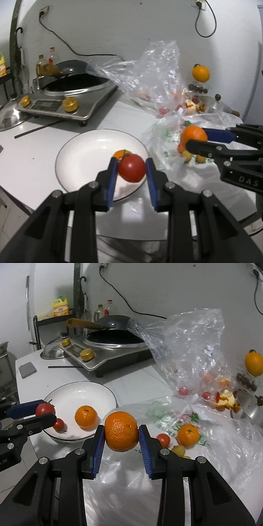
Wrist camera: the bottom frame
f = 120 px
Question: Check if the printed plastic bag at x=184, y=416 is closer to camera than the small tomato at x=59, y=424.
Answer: No.

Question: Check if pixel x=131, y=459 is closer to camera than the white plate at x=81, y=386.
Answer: Yes.

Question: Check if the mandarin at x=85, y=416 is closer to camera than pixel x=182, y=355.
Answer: Yes.

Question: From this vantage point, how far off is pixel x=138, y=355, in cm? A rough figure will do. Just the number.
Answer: 44

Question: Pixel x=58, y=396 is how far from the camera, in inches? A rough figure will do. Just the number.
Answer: 11

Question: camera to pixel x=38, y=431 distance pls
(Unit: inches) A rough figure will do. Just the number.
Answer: 4

